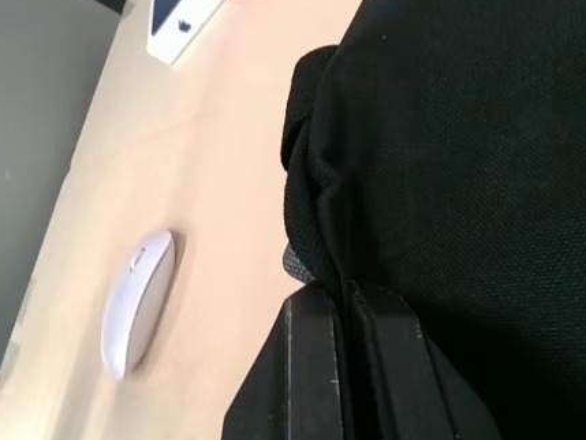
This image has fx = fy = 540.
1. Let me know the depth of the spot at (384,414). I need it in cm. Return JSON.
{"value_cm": 6.1}
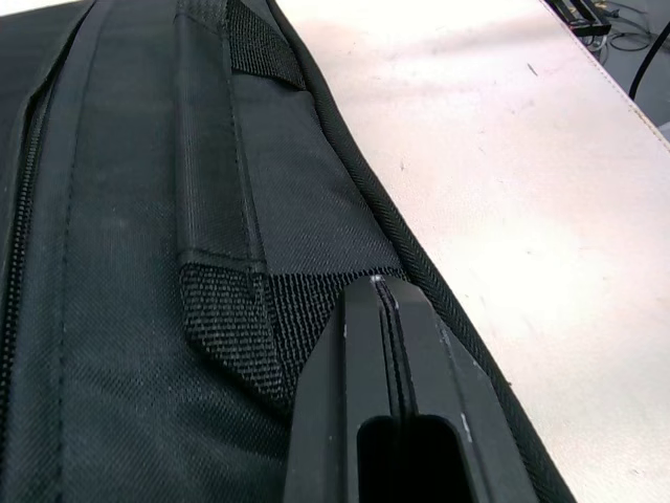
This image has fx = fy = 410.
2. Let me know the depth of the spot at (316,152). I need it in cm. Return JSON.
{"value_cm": 13.4}
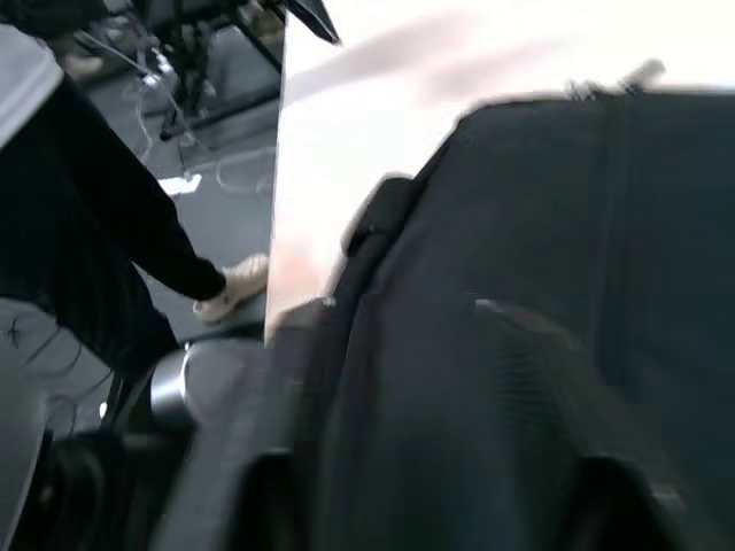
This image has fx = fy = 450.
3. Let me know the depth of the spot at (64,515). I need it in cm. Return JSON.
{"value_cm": 25.4}
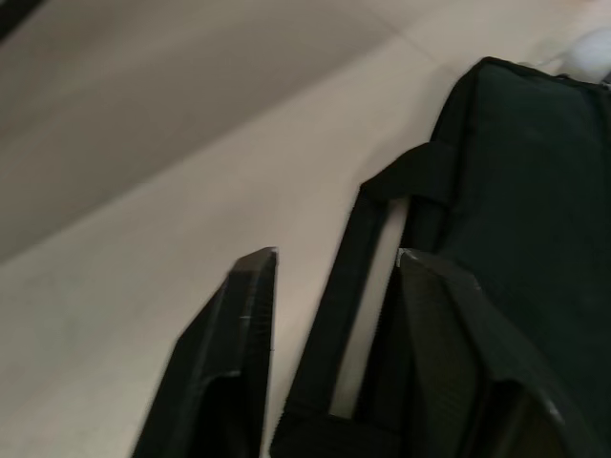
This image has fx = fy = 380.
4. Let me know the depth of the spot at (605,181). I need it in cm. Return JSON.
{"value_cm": 20.8}
